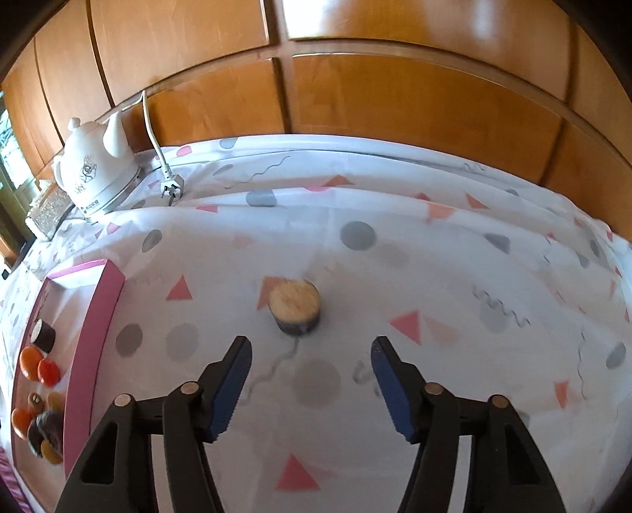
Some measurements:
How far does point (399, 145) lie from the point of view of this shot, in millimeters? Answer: ~259 mm
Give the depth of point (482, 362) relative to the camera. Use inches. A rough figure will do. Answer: ~5 in
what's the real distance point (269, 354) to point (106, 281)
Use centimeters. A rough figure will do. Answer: ~17 cm
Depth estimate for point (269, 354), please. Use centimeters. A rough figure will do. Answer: ~16 cm
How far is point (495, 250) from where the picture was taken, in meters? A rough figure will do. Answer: ~0.17 m
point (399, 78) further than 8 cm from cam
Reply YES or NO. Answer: YES
